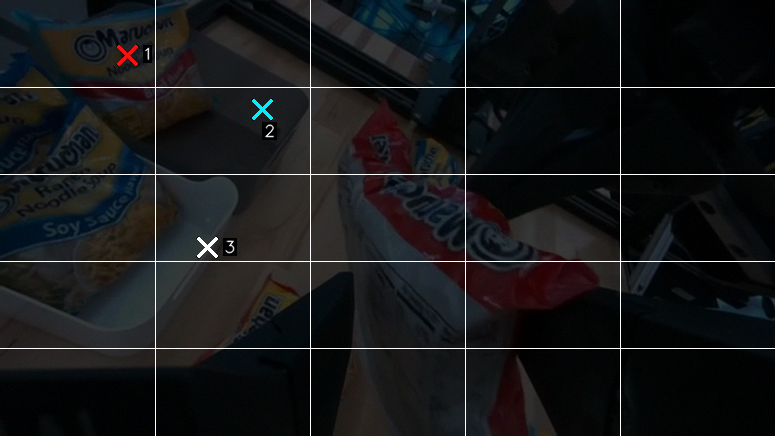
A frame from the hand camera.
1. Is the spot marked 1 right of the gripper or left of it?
left
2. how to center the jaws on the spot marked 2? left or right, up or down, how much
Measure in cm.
16.2 left and 2.3 up
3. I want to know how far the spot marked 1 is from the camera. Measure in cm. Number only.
33.2
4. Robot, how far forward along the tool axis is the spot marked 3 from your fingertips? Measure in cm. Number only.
16.7
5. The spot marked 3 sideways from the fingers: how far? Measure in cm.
14.6 left
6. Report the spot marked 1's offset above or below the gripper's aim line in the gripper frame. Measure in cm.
7.6 up
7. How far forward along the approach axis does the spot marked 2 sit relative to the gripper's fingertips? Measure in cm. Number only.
37.4
